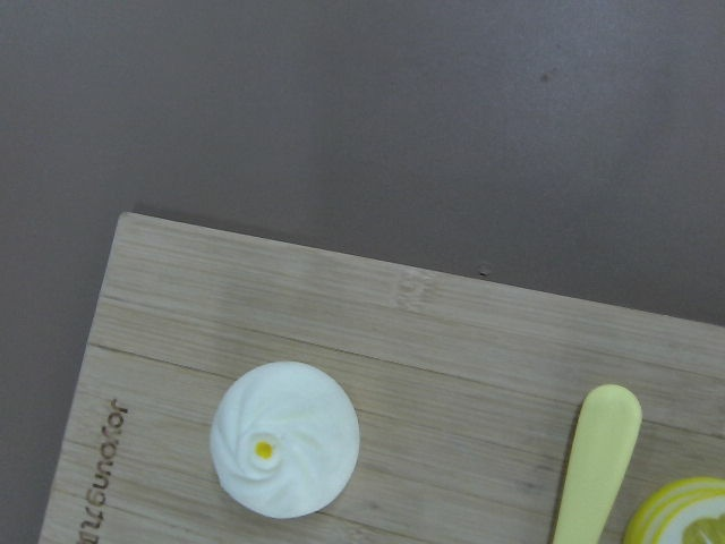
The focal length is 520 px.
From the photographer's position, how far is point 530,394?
0.212m

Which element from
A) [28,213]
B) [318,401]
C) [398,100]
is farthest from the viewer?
[28,213]

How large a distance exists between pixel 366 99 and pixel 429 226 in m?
0.070

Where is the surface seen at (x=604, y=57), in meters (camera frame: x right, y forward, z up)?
(0.110, 0.240, 0.098)

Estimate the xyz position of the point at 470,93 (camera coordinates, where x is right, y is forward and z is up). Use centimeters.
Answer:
(5.0, 24.7, 8.3)

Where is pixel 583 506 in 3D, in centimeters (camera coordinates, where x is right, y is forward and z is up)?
(8.3, 19.8, -8.9)

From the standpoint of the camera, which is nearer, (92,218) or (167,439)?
(167,439)

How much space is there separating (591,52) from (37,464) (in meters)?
0.330

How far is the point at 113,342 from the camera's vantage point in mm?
241

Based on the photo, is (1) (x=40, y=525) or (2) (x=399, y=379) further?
(1) (x=40, y=525)

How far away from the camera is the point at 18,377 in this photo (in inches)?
10.36

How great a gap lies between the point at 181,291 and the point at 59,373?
0.083 metres

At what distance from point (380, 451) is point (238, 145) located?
0.160 metres

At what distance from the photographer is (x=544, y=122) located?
0.240m

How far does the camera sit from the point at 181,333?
236 mm

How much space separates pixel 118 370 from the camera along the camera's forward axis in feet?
0.783

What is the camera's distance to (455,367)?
21.8cm

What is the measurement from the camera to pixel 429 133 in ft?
0.814

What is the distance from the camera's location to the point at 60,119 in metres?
0.276

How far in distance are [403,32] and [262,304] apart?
0.148 metres

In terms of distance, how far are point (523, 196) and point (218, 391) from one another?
0.162 m

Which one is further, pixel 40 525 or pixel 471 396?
pixel 40 525

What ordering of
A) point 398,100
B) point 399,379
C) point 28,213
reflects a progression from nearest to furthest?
point 399,379 < point 398,100 < point 28,213
